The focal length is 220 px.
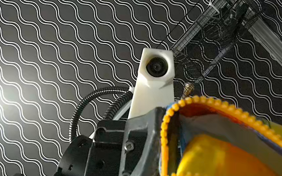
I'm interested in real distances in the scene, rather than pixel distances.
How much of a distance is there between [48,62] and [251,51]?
0.65 m

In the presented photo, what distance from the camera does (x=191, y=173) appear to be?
2.85 inches

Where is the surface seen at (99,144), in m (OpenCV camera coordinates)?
(-0.032, 0.042, 0.181)

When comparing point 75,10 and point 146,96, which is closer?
point 146,96

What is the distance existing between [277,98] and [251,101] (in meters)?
0.09

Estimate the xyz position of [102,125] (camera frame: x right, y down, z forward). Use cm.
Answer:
(-3.1, 2.9, 18.8)

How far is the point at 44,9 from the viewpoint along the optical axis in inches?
28.17

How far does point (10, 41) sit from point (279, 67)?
2.794 feet

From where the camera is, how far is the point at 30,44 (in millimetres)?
719

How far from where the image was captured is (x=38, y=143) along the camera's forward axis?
0.72 meters

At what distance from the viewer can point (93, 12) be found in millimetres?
711

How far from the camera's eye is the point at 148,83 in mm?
215

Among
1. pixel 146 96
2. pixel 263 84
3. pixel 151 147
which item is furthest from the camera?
pixel 263 84

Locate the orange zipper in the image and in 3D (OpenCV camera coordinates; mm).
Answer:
(213,102), at (29, 5, 87)

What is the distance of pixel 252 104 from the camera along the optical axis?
0.70 m

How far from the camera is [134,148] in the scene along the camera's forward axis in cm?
16.3

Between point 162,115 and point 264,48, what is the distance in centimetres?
70.9

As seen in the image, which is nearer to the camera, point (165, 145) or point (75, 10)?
point (165, 145)
